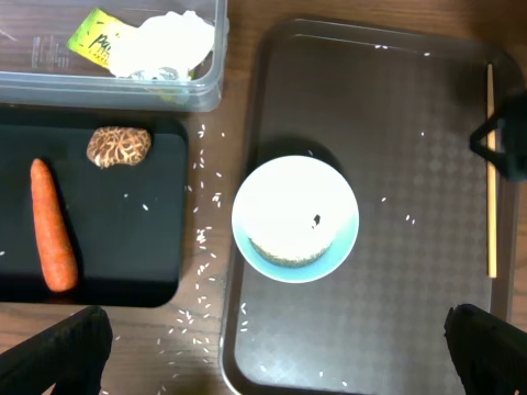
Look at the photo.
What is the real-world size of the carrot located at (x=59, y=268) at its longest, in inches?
Roughly 5.4 in.
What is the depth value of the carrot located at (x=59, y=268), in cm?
Depth: 34.4 cm.
